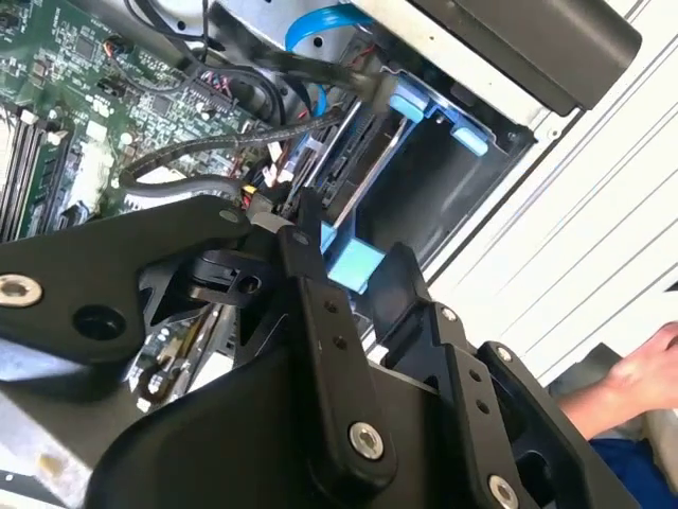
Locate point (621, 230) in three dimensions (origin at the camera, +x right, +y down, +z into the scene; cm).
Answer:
(25.0, -1.9, 36.6)

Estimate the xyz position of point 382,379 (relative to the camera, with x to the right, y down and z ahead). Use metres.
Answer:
(0.010, 0.027, 0.091)

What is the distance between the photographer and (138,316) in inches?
2.75

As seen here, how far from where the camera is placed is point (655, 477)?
659 millimetres

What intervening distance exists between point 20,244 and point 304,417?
0.056 meters

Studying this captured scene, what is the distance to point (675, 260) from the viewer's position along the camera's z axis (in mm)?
379

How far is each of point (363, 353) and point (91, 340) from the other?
4.8cm

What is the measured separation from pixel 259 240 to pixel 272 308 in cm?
2.1

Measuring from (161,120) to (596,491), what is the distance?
12.85 inches

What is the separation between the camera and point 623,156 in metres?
0.334

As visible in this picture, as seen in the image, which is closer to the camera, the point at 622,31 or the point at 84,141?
the point at 622,31

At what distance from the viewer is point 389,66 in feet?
0.555

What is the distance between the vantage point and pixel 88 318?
0.221 ft

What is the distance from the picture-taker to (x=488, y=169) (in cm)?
19.6

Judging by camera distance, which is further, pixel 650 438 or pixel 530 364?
pixel 650 438

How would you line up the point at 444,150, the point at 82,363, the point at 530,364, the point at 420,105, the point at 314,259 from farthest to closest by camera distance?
the point at 530,364 → the point at 444,150 → the point at 420,105 → the point at 314,259 → the point at 82,363

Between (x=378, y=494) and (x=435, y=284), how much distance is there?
356 millimetres

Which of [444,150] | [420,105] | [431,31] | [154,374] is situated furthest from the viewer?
[154,374]

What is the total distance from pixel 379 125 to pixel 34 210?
0.299 m

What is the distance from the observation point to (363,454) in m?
0.063

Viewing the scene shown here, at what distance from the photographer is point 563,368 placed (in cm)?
45.1

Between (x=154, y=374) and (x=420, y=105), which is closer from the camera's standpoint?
(x=420, y=105)

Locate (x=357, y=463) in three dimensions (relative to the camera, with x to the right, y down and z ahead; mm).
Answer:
(3, 31, 61)
